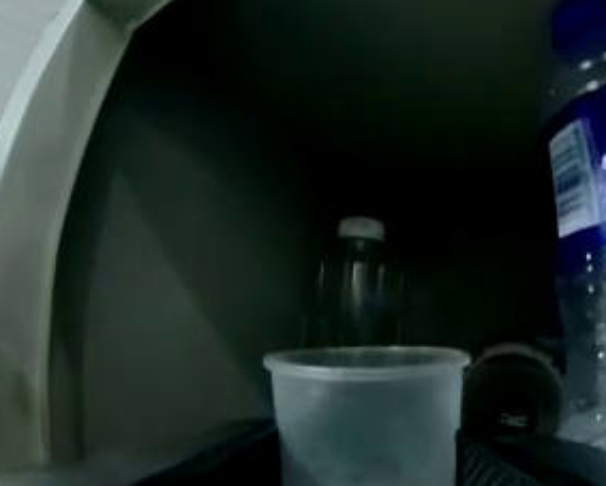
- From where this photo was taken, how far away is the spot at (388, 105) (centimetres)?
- 19.1 centimetres.
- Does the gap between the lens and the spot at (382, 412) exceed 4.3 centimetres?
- Yes.
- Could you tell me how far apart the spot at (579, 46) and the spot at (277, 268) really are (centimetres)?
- 21.4 centimetres.
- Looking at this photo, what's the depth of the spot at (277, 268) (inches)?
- 9.3 inches.
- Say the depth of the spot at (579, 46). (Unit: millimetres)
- 82 millimetres.
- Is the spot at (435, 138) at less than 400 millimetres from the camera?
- Yes.
